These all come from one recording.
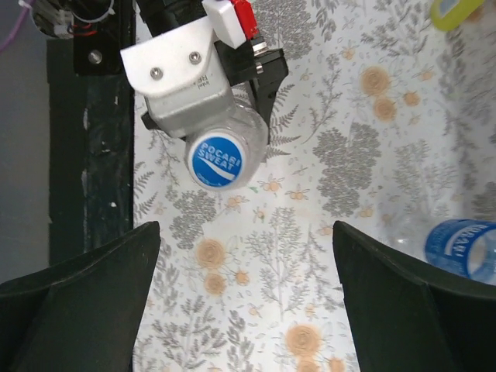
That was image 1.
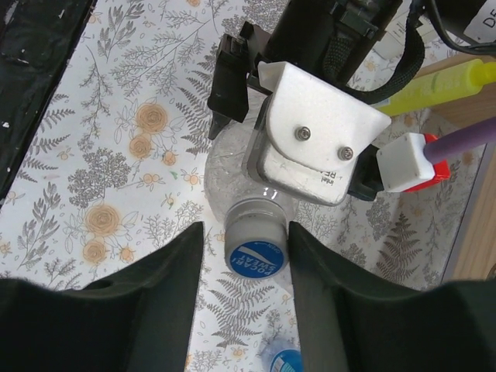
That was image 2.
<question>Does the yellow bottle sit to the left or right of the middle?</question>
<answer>Right.</answer>
